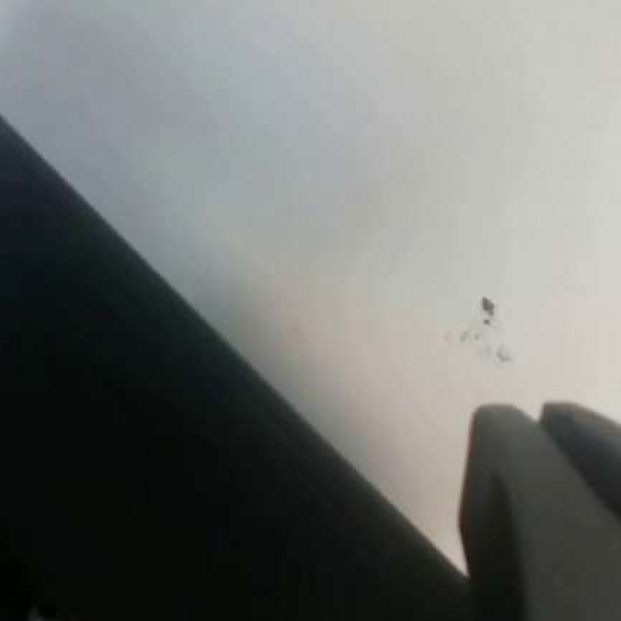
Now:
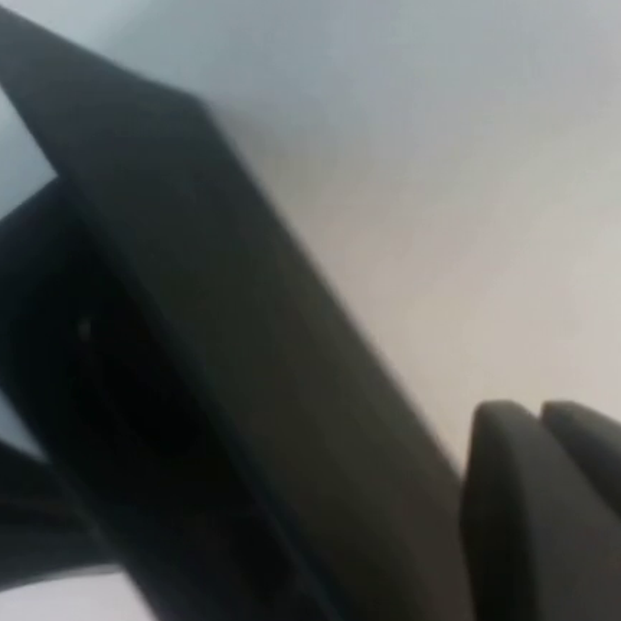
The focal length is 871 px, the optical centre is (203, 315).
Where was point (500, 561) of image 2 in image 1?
on the gripper
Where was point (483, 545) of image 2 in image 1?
on the gripper
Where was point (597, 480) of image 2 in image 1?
on the gripper
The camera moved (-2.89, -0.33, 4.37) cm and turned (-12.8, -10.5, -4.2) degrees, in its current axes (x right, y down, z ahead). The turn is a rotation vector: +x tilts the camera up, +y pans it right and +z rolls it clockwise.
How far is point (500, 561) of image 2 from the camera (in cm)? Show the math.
Match in image 1: it moves with the camera, so can't triangulate
Depth ~ 10.3 cm
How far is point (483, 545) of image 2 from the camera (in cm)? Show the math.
Match in image 1: it moves with the camera, so can't triangulate
Depth ~ 11.1 cm
